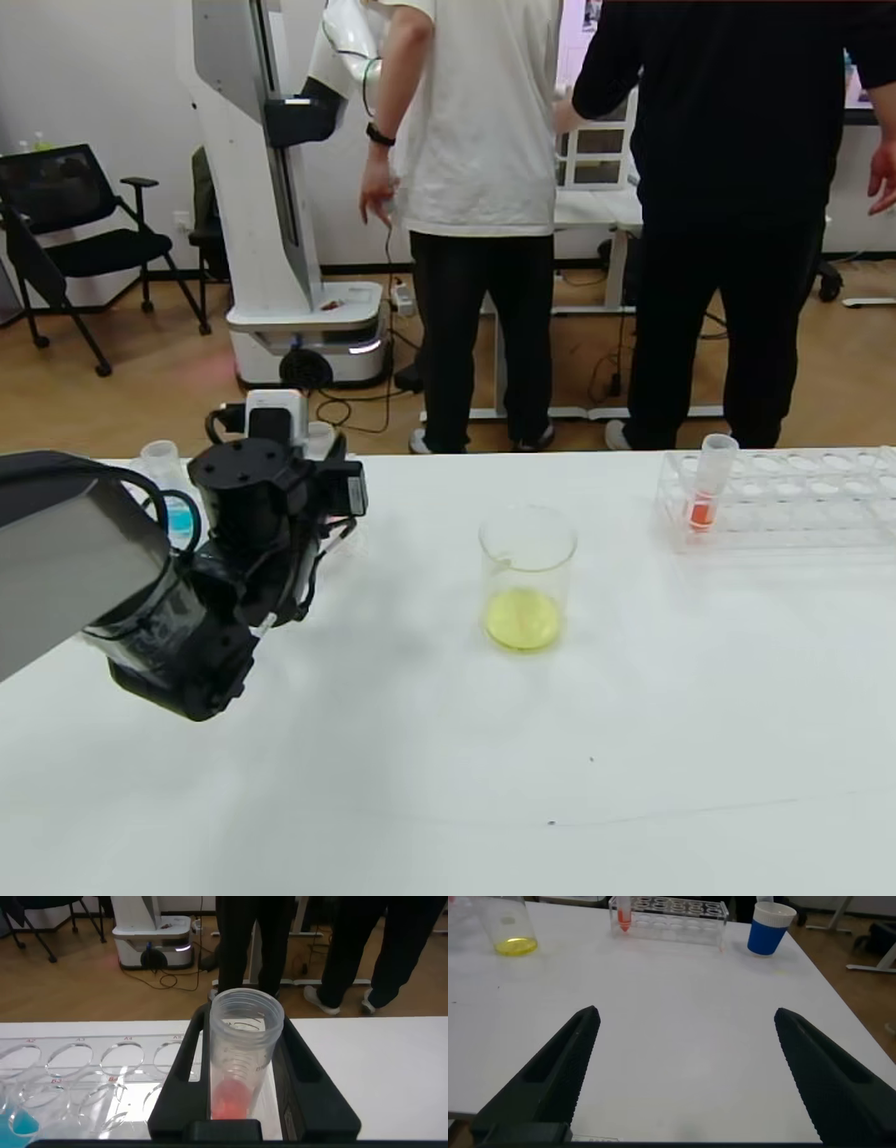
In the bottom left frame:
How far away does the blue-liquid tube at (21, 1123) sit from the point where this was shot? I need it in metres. 0.146m.
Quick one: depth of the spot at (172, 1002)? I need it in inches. 58.6in.
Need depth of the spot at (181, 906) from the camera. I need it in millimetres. 2866mm.
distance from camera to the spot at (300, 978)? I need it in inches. 68.4in.
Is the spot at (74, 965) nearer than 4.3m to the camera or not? Yes.
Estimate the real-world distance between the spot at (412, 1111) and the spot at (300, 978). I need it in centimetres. 165.2cm.
